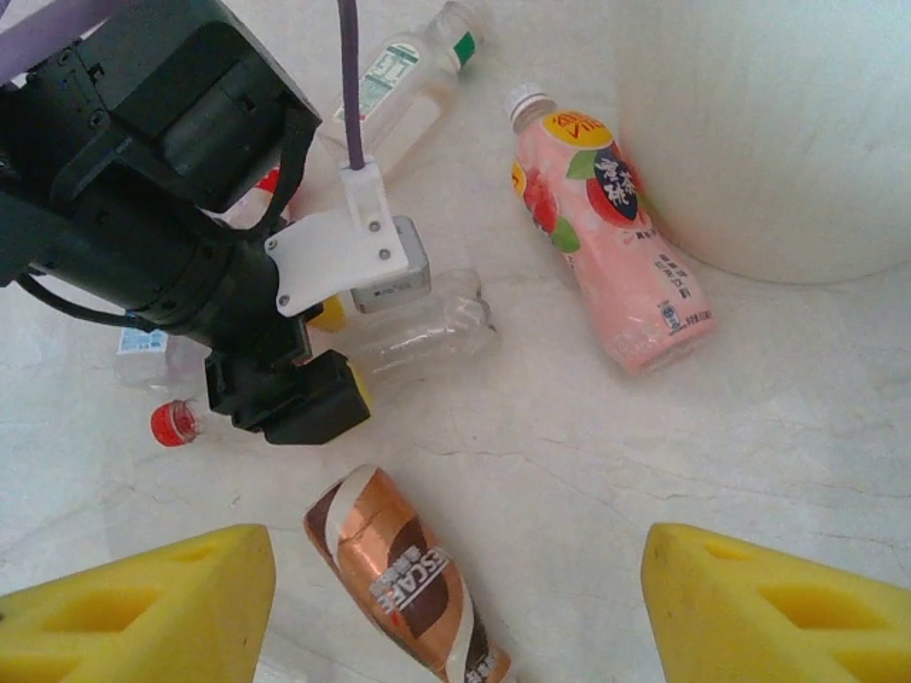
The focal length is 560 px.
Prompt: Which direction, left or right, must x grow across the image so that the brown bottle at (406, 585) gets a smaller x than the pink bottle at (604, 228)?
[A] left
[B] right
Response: B

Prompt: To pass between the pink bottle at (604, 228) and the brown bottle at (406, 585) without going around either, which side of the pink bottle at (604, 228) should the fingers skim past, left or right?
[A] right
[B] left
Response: B

